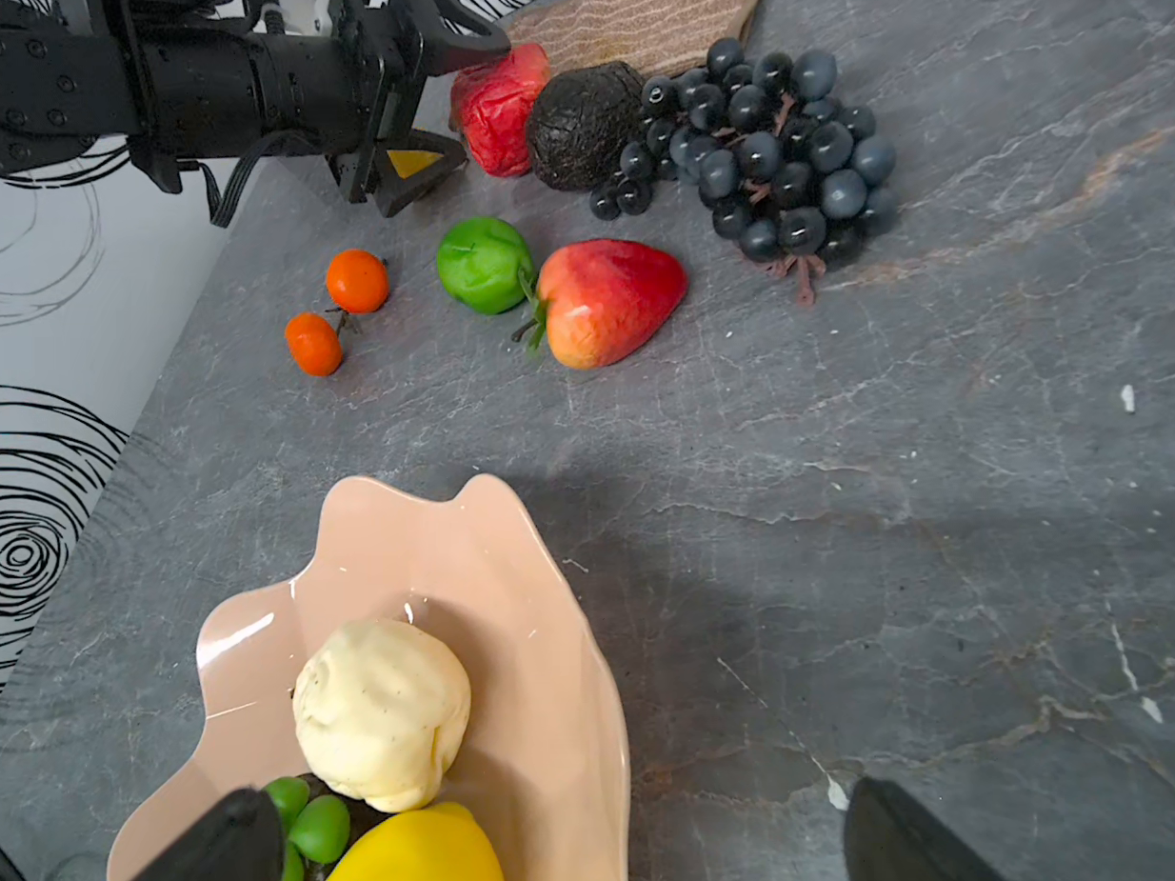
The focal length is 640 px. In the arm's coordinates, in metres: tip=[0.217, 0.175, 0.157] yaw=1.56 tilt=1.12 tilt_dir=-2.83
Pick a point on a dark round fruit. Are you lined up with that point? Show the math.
Dark round fruit: pixel (812, 79)
Spot straight below the gripper: (816, 844)
Gap right in the picture: about 0.067 m
Gap up in the picture: about 0.259 m
Picture right, in the arm's axes = (cos(yaw), sin(yaw)) = (cos(1.56), sin(1.56)) = (0.011, 1.000)
Picture up, in the arm's axes = (-sin(yaw), cos(yaw)) = (-1.000, 0.011)
Move = gap right * picture right + gap up * picture up = 0.067 * (0.011, 1.000) + 0.259 * (-1.000, 0.011) = (-0.258, 0.070) m
Target = tip + move = (0.217, 0.175) + (-0.258, 0.070) = (-0.041, 0.245) m
Distance to move = sqrt((-0.258)^2 + 0.070^2) = 0.267 m
Lined up (within 0.02 m)? 0.267 >= 0.02, so no
